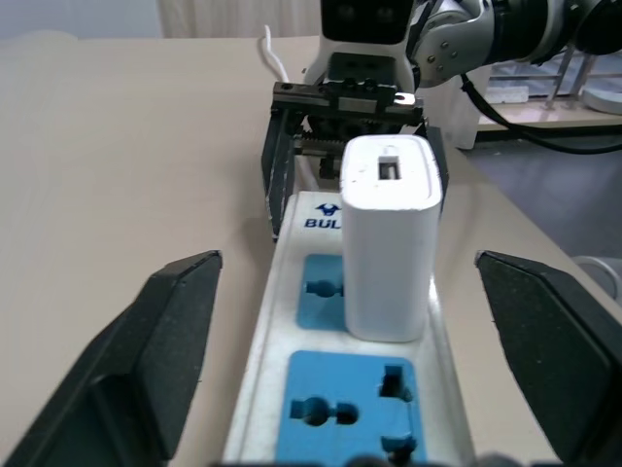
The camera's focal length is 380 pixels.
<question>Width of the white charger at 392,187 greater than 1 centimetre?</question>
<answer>yep</answer>
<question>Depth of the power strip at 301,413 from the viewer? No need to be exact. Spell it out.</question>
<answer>ten centimetres</answer>
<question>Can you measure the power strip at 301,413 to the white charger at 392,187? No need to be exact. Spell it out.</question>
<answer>seven centimetres</answer>
